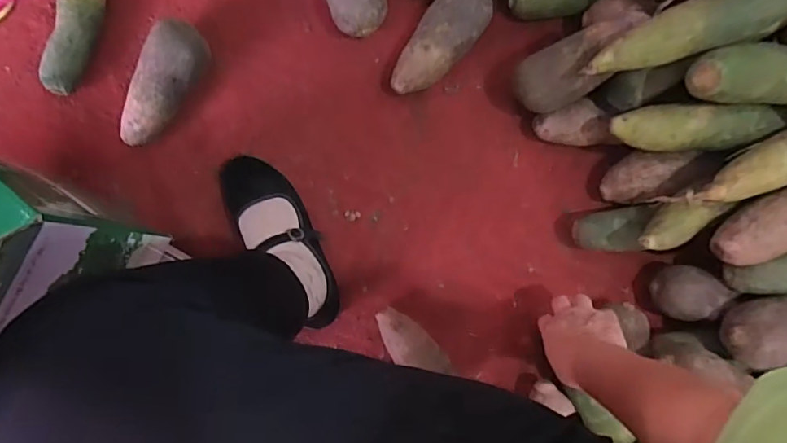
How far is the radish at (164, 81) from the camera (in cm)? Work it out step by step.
Opposite edges: (190, 24), (130, 146)
Actual size ≈ 17.6 cm
Size in the image = √((190 − 130)² + (146 − 24)²) = 136 px
Focal length ≈ 510 px
Depth = focal length × actual size ÷ size in the image = 510 × 17.6 ÷ 136 = 66.0 cm
